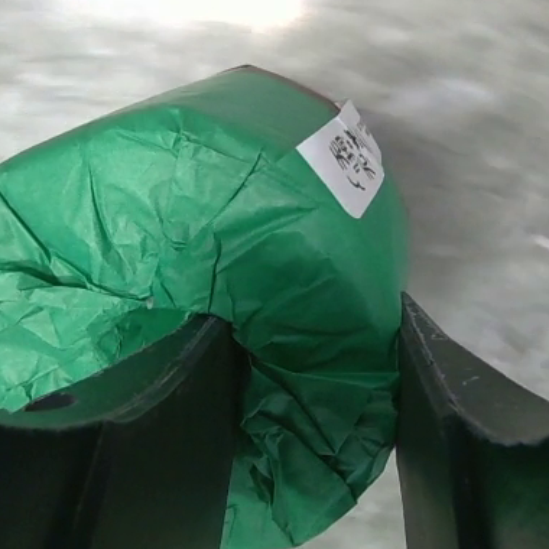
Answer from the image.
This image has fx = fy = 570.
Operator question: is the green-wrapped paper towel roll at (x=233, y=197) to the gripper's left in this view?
Yes
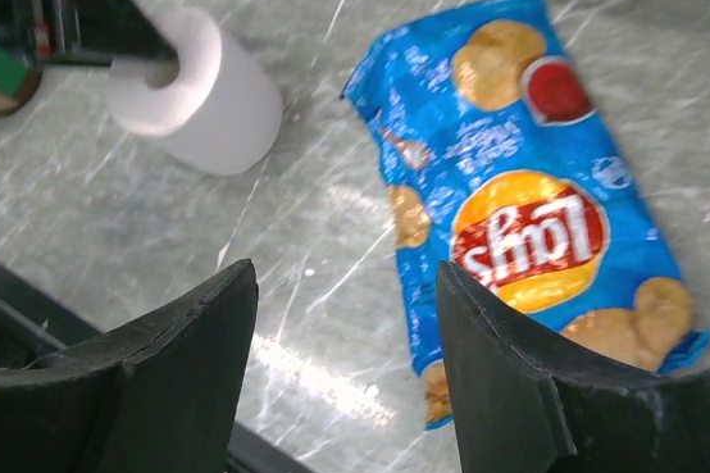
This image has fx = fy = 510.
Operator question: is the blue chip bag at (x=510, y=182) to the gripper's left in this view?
No
